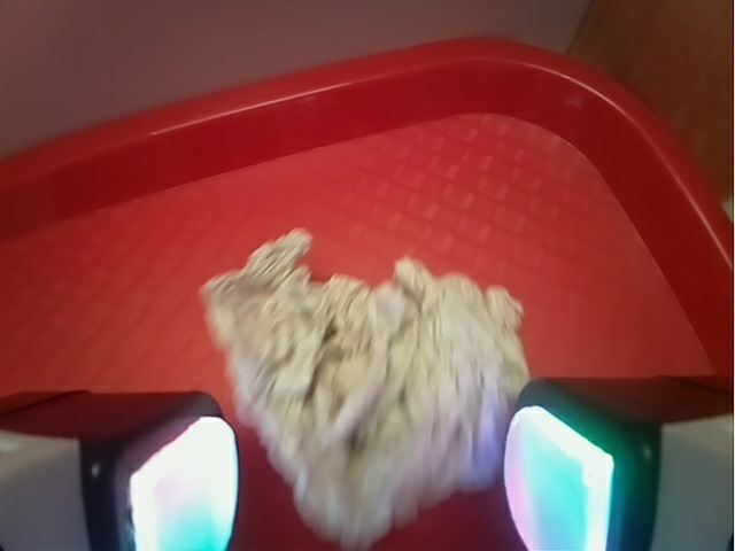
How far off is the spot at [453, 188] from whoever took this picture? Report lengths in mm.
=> 116 mm.
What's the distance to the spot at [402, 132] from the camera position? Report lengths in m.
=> 0.124 m.
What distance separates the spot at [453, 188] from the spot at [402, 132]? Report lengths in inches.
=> 1.0 in.
